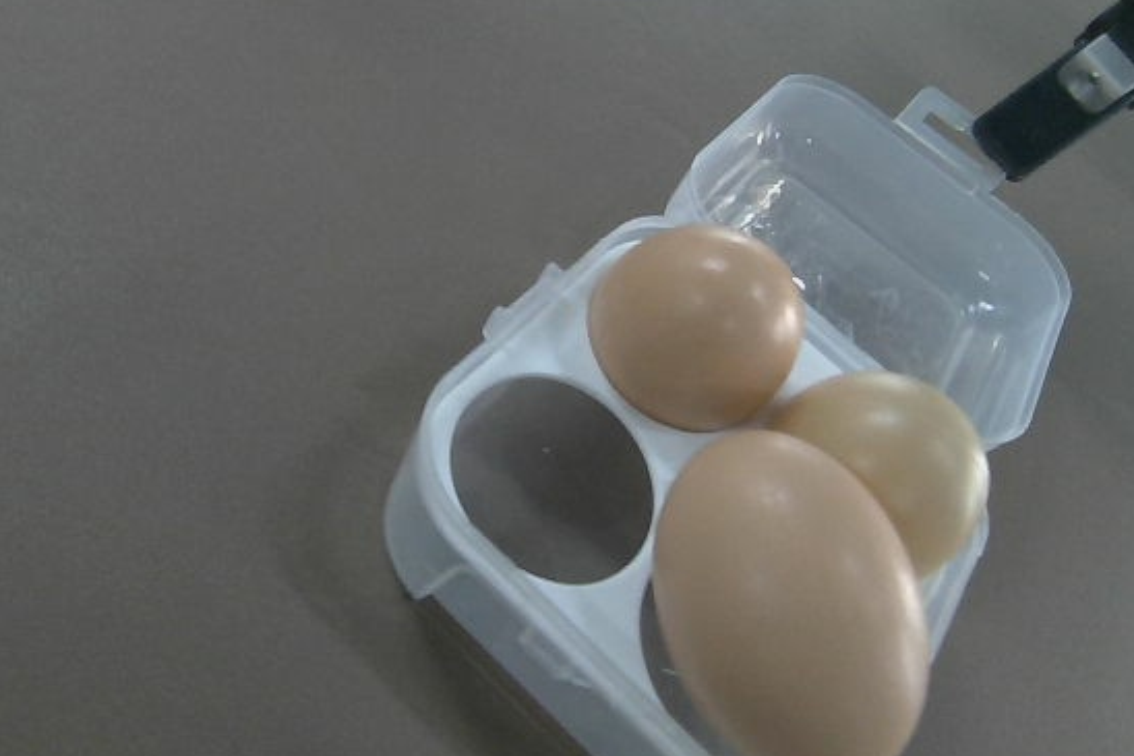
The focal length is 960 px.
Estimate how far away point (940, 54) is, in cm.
38.3
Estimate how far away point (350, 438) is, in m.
0.204
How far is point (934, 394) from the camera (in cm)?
18.5
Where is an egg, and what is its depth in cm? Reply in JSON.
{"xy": [793, 630], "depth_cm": 14.4}
